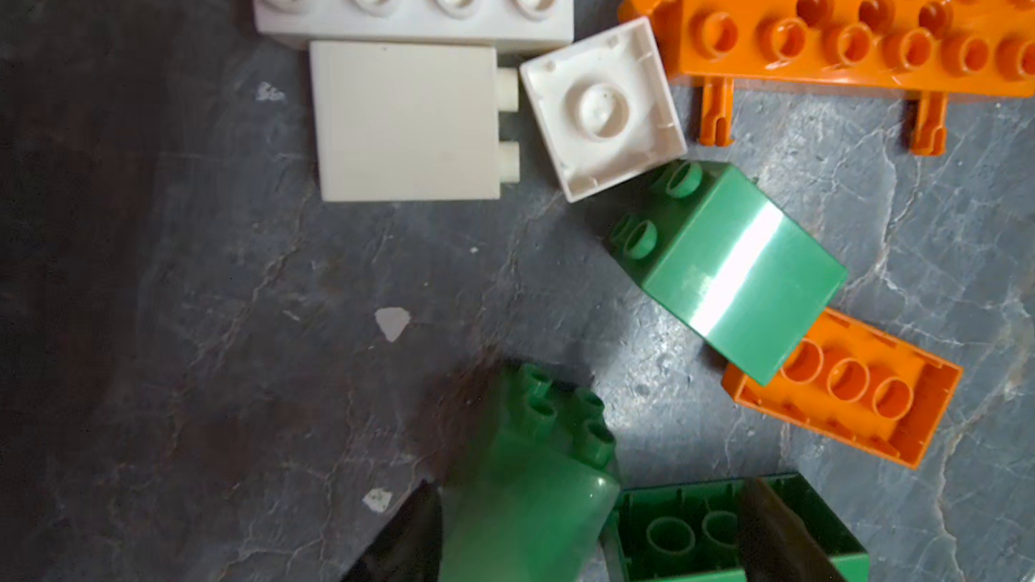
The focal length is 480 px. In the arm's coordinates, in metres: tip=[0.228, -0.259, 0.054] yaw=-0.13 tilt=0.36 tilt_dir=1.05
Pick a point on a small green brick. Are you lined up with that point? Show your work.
Small green brick: at (525, 520)
Spot straight below the gripper: (582, 467)
Gap right in the picture ≈ -0.013 m
Gap up in the picture ≈ -0.011 m
Picture right, in the arm's axes = (cos(yaw), sin(yaw)) = (cos(-0.13), sin(-0.13)) = (0.992, -0.130)
Picture up, in the arm's axes = (-sin(yaw), cos(yaw)) = (0.130, 0.992)
Move = gap right * picture right + gap up * picture up = -0.013 * (0.992, -0.130) + (-0.011) * (0.130, 0.992) = (-0.014, -0.009) m
Goal = tip + move = (0.228, -0.259) + (-0.014, -0.009) = (0.214, -0.268) m
Length of the move = sqrt((-0.014)^2 + (-0.009)^2) = 0.017 m
Lined up (within 0.02 m)? 0.017 < 0.02, so yes
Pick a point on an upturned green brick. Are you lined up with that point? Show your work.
Upturned green brick: at (683, 581)
Spot straight below the gripper: (582, 467)
Gap right in the picture ≈ 0.024 m
Gap up in the picture ≈ -0.031 m
Picture right, in the arm's axes = (cos(yaw), sin(yaw)) = (cos(-0.13), sin(-0.13)) = (0.992, -0.130)
Picture up, in the arm's axes = (-sin(yaw), cos(yaw)) = (0.130, 0.992)
Move = gap right * picture right + gap up * picture up = 0.024 * (0.992, -0.130) + (-0.031) * (0.130, 0.992) = (0.020, -0.034) m
Goal = tip + move = (0.228, -0.259) + (0.020, -0.034) = (0.248, -0.293) m
Length of the move = sqrt(0.020^2 + (-0.034)^2) = 0.039 m
Lined up (within 0.02 m)? 0.039 >= 0.02, so no
